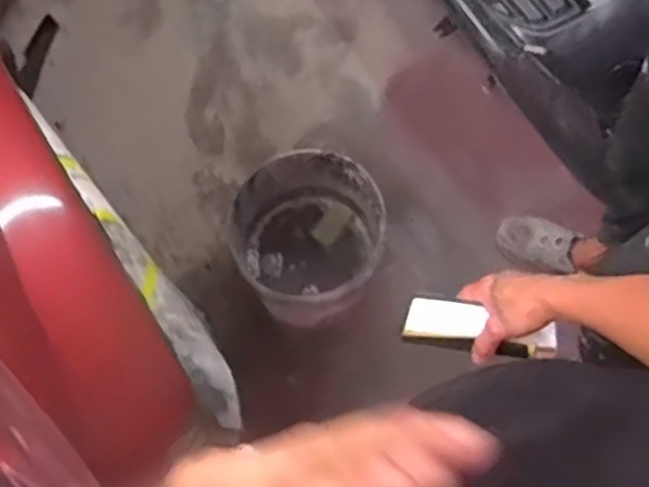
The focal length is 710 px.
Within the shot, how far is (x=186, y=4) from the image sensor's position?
5.706ft

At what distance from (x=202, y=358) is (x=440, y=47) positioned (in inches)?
37.72

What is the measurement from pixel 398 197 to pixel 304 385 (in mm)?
462

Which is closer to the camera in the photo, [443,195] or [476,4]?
[476,4]

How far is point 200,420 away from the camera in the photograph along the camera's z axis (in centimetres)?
80.2

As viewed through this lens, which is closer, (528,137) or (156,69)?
(528,137)

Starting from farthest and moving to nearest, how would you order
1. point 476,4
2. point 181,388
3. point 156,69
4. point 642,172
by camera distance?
point 156,69 → point 476,4 → point 642,172 → point 181,388

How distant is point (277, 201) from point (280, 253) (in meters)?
0.105

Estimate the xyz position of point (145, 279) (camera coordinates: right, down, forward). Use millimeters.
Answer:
(-234, 46, 918)

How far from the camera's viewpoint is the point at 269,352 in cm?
151.7

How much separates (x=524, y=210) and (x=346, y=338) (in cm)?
47.4

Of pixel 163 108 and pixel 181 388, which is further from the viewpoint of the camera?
pixel 163 108

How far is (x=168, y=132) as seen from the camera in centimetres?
166.6

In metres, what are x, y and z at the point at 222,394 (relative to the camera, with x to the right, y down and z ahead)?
(-0.146, 0.215, 1.013)

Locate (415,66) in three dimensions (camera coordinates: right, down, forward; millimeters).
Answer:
(208, -406, 1621)

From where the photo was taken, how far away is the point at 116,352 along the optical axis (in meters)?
0.720

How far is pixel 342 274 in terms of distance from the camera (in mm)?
1440

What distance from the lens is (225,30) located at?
1737 millimetres

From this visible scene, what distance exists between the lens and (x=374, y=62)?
173.1 centimetres

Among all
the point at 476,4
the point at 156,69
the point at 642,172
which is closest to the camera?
the point at 642,172

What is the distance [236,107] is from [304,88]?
6.53 inches

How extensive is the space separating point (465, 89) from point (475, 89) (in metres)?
0.023

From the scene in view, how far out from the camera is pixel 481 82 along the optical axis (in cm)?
156.8
